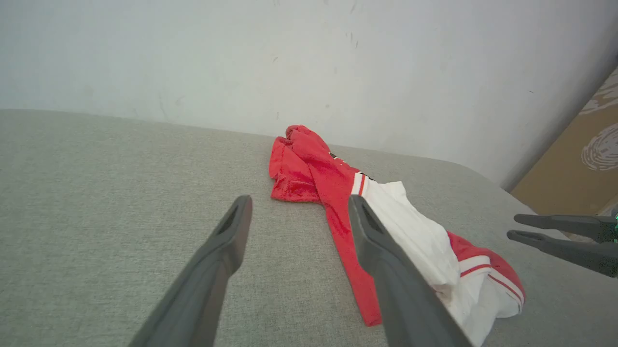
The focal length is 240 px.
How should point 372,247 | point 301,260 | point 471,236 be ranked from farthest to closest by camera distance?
point 471,236 → point 301,260 → point 372,247

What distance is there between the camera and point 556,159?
79.1cm

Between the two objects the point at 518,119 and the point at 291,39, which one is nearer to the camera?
the point at 291,39

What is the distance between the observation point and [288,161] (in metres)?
0.326

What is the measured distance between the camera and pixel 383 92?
2.075ft

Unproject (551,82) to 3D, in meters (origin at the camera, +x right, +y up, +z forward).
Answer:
(0.770, 0.324, 0.707)

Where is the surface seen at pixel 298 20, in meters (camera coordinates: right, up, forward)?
(-0.021, 0.348, 0.495)

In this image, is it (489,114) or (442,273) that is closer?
(442,273)

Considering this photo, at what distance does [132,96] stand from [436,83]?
0.764 m

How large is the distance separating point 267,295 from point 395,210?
0.165 metres

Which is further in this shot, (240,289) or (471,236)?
(471,236)

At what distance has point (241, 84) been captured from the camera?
54.8 centimetres

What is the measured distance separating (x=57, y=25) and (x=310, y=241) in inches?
24.34

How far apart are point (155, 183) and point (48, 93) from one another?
0.477 meters

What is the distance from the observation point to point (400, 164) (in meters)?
0.490

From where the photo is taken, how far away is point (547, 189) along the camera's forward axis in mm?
817

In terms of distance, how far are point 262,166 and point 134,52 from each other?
398 millimetres

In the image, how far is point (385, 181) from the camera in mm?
397

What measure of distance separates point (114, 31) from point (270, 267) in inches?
21.81

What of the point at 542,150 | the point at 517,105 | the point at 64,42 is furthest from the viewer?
the point at 542,150

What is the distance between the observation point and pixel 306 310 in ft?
0.643

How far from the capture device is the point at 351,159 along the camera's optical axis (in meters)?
0.448

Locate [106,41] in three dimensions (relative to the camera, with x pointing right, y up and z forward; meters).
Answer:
(-0.398, 0.284, 0.444)
